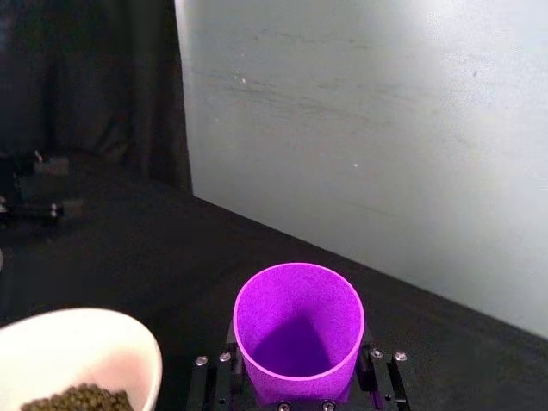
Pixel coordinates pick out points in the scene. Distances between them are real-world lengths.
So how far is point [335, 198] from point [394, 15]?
Around 38.3 centimeters.

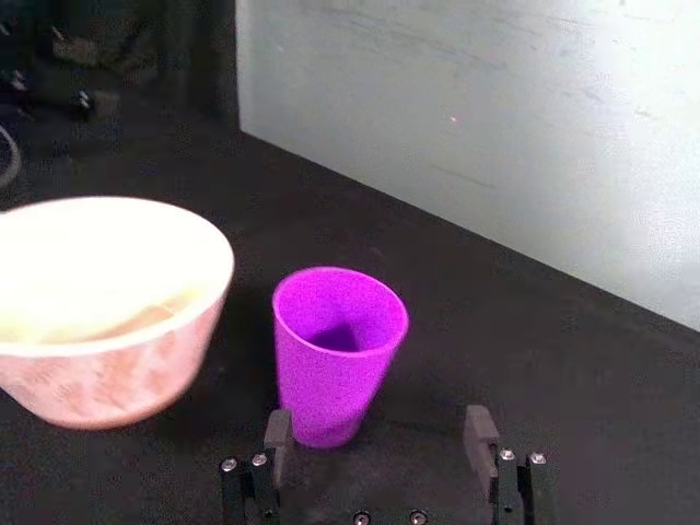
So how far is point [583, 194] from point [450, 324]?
Around 46.2 centimeters.

